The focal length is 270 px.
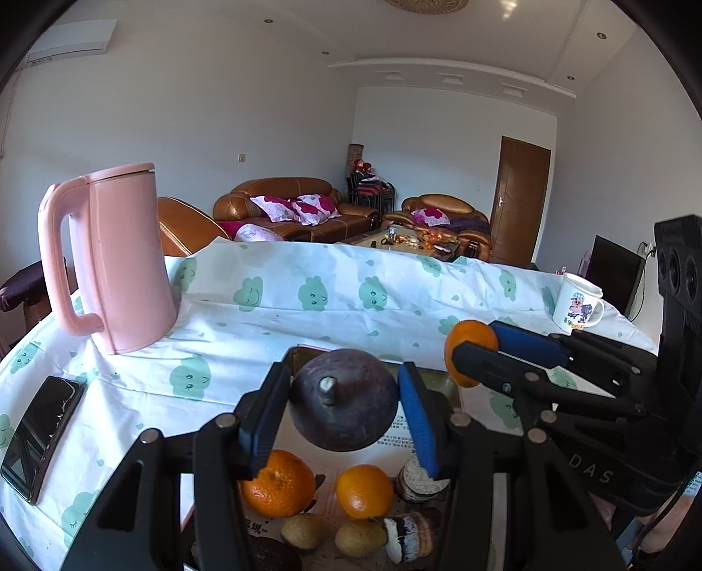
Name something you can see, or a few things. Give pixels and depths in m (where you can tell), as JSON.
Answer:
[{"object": "dark purple-brown round fruit", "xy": [344, 409], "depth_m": 0.097}, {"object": "black phone", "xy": [41, 435]}, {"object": "tall pink kettle", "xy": [127, 258], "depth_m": 0.224}]

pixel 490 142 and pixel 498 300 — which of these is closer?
pixel 498 300

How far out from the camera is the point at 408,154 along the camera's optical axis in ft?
12.918

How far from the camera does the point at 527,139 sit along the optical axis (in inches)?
116.00

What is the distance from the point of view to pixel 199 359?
25.1cm

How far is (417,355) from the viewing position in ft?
0.997

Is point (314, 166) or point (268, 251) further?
point (314, 166)

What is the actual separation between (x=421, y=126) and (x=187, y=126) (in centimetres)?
356.0

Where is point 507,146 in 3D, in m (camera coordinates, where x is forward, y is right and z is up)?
(3.156, 2.616, 2.460)

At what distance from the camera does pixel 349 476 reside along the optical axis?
0.458 feet

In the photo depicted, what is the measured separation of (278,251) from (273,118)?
3.119 metres

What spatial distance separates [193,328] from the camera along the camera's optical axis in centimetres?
29.8

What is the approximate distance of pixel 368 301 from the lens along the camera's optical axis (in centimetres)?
40.8

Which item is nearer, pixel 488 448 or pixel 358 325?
pixel 488 448

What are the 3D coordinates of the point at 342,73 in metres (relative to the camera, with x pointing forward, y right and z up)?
(3.201, -0.012, 3.696)

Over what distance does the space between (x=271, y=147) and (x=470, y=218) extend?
2.799 m

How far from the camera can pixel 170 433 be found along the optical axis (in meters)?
0.167

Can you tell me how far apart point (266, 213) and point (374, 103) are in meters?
3.284
